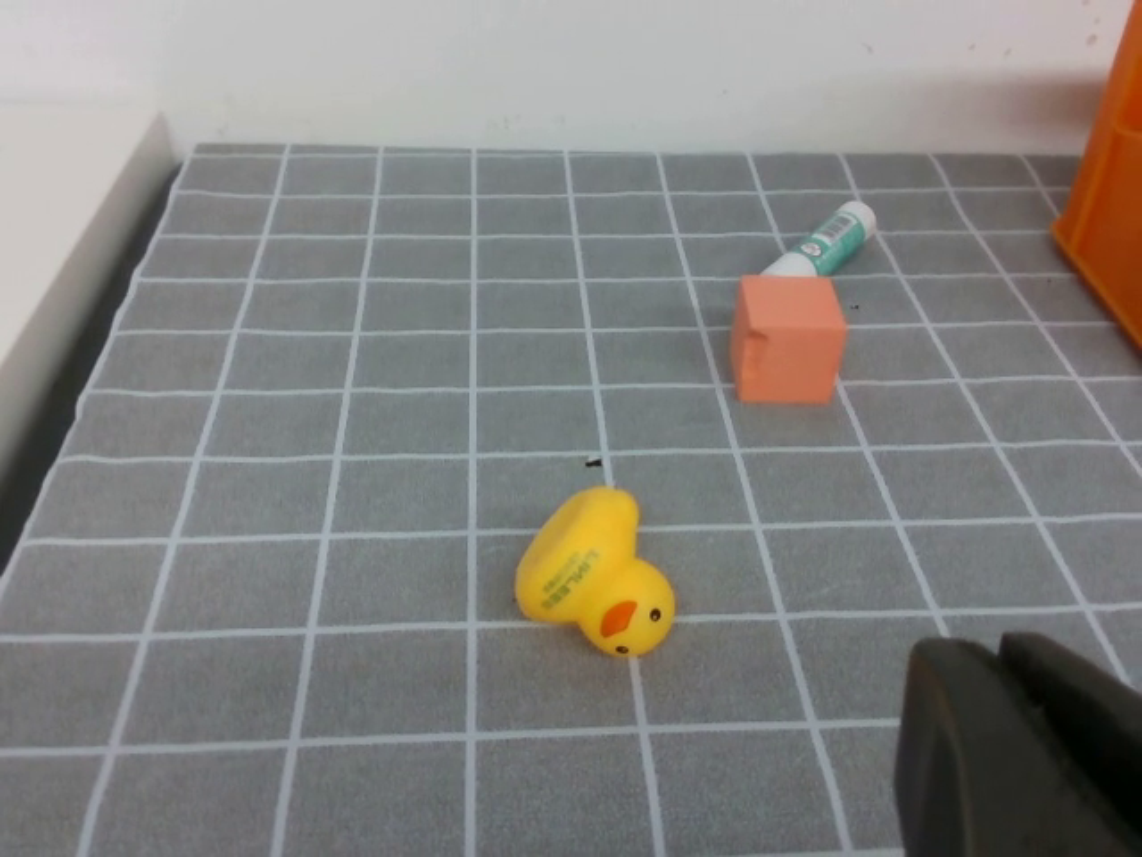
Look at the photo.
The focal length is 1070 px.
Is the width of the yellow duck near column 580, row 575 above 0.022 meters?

yep

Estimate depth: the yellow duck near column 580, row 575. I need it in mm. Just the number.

309

